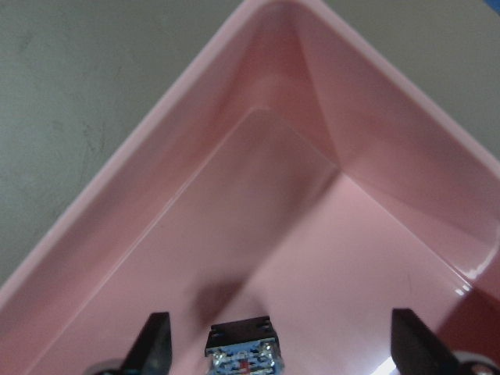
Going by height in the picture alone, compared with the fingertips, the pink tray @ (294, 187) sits higher.
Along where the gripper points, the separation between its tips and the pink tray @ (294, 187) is 4.1 cm.
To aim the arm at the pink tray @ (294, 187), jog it 1.1 cm right and 5.5 cm up.
